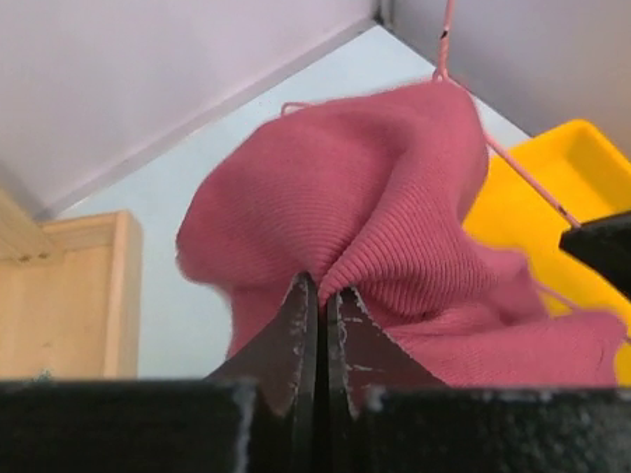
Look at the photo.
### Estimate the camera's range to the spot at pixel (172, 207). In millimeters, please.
around 704 millimeters

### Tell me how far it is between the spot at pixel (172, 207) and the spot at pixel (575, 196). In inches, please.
around 19.9 inches

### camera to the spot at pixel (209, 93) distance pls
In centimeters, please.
around 77.1 centimeters

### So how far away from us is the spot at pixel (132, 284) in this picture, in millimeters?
around 625 millimeters

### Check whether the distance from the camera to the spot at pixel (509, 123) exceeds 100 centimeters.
no

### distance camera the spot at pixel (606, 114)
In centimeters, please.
around 64.9 centimeters

